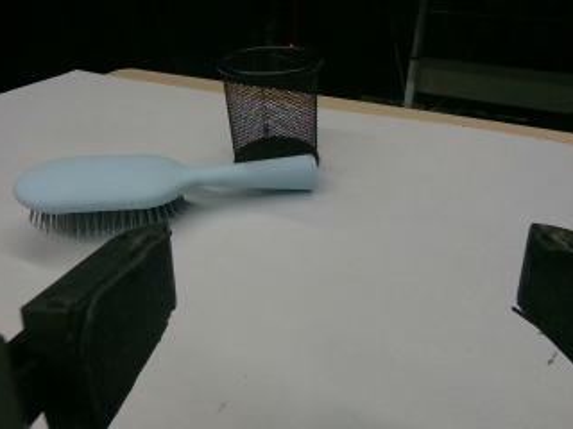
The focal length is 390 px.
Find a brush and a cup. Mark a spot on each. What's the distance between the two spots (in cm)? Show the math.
Brush: pixel (92, 195), depth: about 26.5 cm
Cup: pixel (289, 113), depth: about 32.1 cm
Gap in the image plane: about 14.9 cm
Depth gap = 32.1 - 26.5 = 5.6 cm
Distance = sqrt(gap in the image plane^2 + depth gap^2) = sqrt(14.9^2 + 5.6^2) = 15.9 cm
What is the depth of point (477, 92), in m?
1.631
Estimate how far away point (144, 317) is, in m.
0.075
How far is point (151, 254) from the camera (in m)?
0.077
